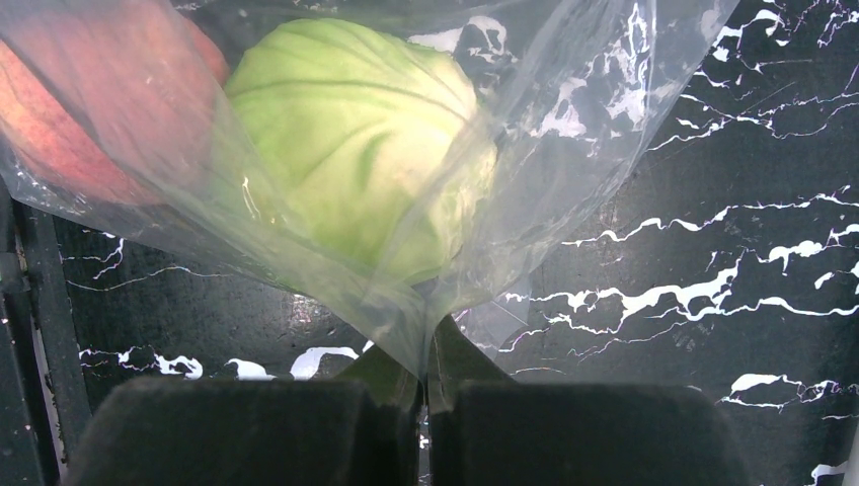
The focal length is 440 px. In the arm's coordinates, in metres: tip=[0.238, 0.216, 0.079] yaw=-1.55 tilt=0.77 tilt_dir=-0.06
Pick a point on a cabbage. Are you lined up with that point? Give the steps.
Cabbage: at (353, 101)
Where the gripper would land if lowered vertically: (415, 272)
Error right in the image ≈ -0.022 m
Error up in the image ≈ 0.065 m
Image right, in the arm's axes = (cos(yaw), sin(yaw)) = (cos(-1.55), sin(-1.55)) = (0.021, -1.000)
Image up, in the arm's axes = (-sin(yaw), cos(yaw)) = (1.000, 0.021)
Move = error right × image right + error up × image up = -0.022 × (0.021, -1.000) + 0.065 × (1.000, 0.021) = (0.065, 0.023) m
Goal = tip + move = (0.238, 0.216) + (0.065, 0.023) = (0.303, 0.239) m
Distance to move = √(0.065² + 0.023²) = 0.069 m
Lined up (within 0.02 m)? 0.069 ≥ 0.02, so no
